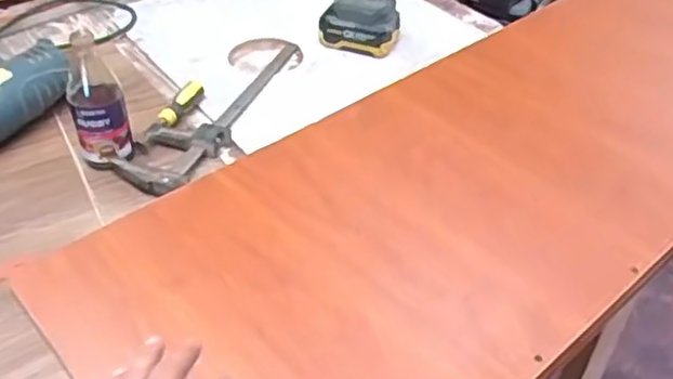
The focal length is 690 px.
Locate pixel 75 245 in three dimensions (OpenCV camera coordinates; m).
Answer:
(-0.269, 0.057, 0.706)

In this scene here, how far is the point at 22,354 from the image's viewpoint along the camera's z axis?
62.7 cm

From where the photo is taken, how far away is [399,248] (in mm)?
717

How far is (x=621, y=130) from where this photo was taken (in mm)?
870

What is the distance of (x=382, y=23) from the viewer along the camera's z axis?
3.436 ft

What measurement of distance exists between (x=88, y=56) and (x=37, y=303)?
11.44 inches

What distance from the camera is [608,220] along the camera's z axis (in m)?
0.774

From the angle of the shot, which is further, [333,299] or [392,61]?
[392,61]

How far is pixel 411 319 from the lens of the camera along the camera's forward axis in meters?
0.650

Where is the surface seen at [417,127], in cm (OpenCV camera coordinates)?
(10.4, -8.0, 88.3)

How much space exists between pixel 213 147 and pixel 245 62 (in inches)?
9.41

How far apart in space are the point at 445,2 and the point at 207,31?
425mm

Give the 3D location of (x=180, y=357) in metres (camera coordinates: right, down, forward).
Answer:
(-0.101, 0.109, 0.444)

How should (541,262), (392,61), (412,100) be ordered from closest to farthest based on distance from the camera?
(541,262) < (412,100) < (392,61)

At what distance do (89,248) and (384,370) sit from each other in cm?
32.6

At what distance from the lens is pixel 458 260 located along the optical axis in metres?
0.709

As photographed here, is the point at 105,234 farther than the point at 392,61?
No

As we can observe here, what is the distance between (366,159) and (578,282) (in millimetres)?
280

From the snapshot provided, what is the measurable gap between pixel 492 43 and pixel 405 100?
19.8 cm

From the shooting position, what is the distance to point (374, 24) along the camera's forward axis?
104.3 centimetres

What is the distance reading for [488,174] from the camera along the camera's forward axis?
0.815m

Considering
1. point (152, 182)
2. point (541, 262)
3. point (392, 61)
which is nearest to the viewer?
point (541, 262)

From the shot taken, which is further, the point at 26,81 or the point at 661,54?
the point at 661,54
